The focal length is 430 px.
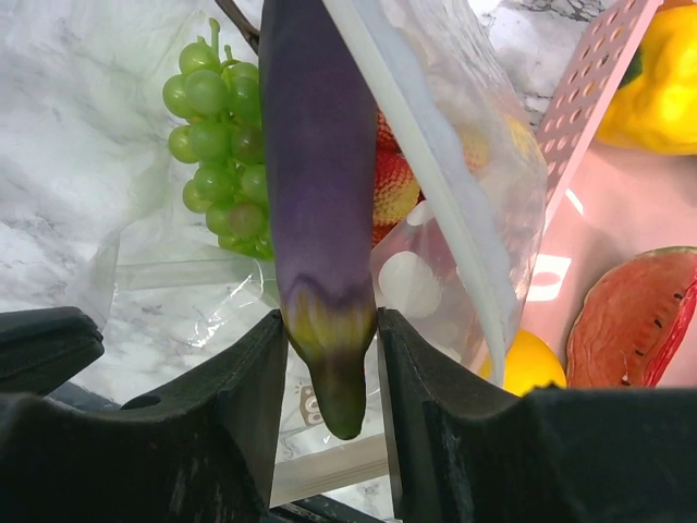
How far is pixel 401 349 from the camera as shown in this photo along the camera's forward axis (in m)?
0.10

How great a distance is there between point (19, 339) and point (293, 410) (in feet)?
0.79

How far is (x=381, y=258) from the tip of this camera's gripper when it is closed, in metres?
0.05

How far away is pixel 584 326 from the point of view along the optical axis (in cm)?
28.2

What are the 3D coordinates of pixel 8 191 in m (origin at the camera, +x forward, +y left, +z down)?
(0.274, 0.223, -0.048)

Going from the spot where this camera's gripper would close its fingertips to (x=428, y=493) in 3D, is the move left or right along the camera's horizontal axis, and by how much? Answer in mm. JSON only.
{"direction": "right", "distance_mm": 18}

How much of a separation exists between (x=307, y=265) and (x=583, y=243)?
0.23 m

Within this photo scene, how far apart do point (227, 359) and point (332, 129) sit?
0.261ft

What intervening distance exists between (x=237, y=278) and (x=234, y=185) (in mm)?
96

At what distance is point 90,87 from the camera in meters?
0.26

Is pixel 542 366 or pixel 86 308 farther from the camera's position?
pixel 86 308

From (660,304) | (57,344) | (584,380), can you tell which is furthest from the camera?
(584,380)

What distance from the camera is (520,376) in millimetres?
238

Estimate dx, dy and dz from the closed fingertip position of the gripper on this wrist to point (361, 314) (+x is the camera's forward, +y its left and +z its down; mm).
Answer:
(-14, -9, -4)

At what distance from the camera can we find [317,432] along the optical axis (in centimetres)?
31.3

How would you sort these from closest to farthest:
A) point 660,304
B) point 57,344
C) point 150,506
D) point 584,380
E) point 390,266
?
point 150,506 < point 57,344 < point 390,266 < point 660,304 < point 584,380

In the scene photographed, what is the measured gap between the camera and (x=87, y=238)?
28.1cm

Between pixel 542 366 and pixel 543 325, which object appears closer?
pixel 542 366

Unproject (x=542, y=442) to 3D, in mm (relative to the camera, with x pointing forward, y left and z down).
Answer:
(31, -14, 13)

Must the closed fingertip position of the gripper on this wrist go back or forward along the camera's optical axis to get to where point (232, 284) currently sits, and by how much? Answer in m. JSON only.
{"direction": "forward", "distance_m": 0.140}

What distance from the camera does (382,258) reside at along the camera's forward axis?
0.607ft

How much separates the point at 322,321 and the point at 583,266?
233 mm

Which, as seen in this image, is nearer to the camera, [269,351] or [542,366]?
[269,351]

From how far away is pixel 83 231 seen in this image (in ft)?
0.92

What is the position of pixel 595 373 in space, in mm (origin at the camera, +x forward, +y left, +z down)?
(272, -157, 70)

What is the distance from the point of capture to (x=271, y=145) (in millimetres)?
145

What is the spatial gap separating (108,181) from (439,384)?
0.889 ft
